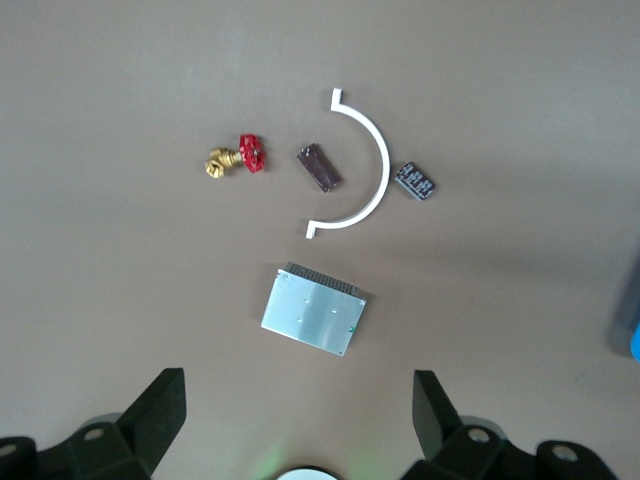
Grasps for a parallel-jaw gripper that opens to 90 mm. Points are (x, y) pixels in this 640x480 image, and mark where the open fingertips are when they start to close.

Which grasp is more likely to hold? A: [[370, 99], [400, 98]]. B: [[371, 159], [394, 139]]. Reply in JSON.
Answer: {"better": "B", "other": "misses"}

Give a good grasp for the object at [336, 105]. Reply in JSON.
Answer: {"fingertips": [[371, 181], [393, 188]]}

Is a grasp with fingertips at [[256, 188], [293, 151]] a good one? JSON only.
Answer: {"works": false, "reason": "misses"}

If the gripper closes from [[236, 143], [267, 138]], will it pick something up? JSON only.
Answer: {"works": true}

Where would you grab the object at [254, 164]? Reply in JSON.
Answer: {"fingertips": [[238, 145], [270, 158]]}

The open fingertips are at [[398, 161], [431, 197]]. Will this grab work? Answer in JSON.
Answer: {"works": true}

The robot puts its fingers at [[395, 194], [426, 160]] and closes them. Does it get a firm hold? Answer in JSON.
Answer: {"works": true}

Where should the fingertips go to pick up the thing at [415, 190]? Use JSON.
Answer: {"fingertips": [[400, 194], [427, 166]]}

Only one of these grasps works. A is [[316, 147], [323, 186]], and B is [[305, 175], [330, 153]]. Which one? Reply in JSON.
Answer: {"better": "B", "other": "too_narrow"}

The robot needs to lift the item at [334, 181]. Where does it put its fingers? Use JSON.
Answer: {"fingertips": [[305, 178], [334, 157]]}

